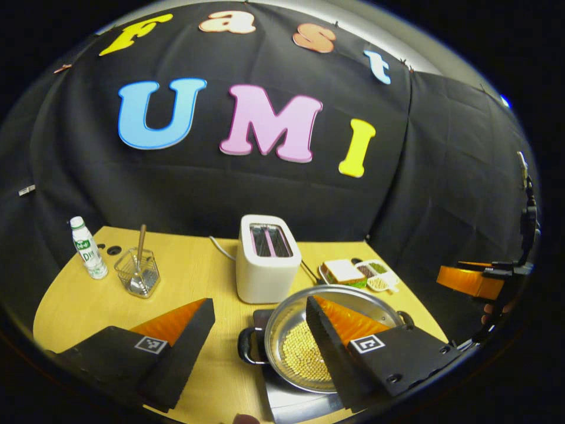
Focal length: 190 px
How far into the scene is the spot at (171, 192), counting from the camera?
[a] 62.0 cm
[b] 34.4 cm
-> [a]
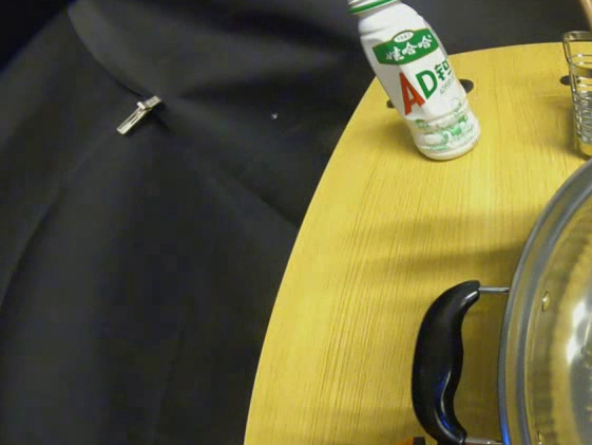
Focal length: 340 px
How far into the scene is the spot at (335, 255), counting from the camera?
[a] 28.9 cm
[b] 60.9 cm
[c] 271.7 cm
[d] 128.7 cm
-> [a]
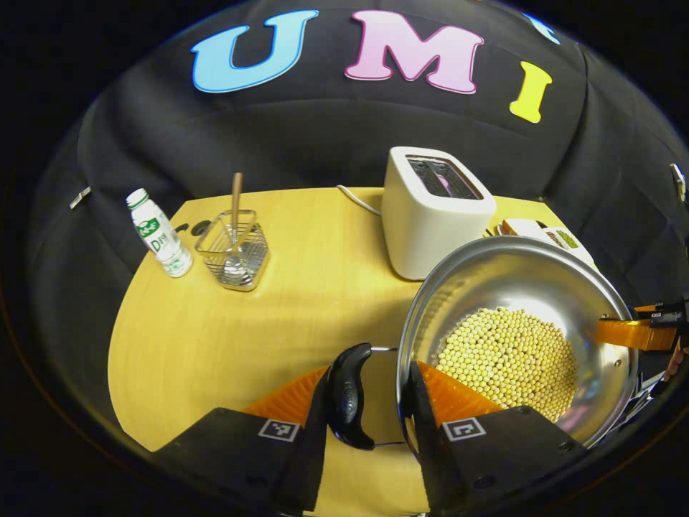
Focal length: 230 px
How far into the scene is the spot at (270, 184), counting from the camera?
[a] 64.1 cm
[b] 34.2 cm
-> [a]
